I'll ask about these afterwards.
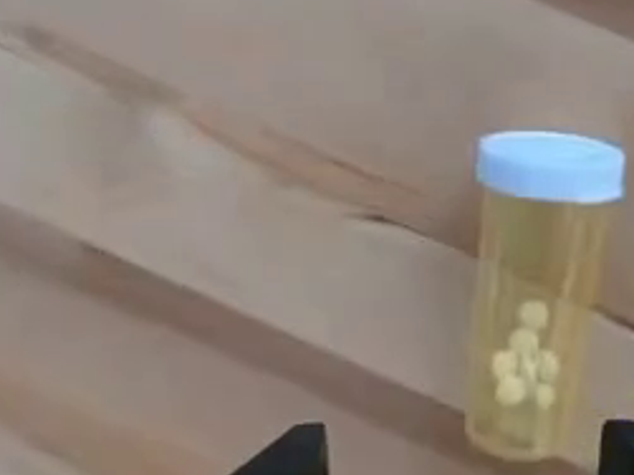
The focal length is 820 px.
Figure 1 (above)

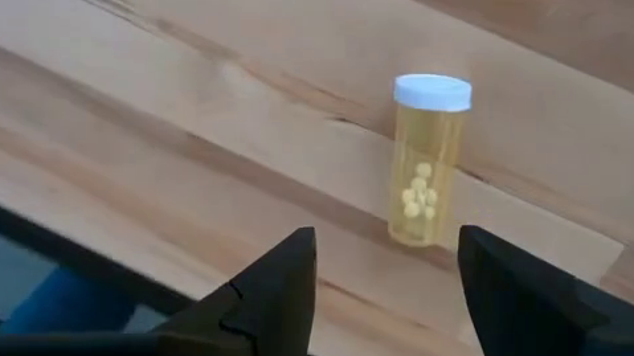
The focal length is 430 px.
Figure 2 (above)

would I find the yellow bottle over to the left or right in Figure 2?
Right.
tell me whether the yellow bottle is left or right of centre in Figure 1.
Right.
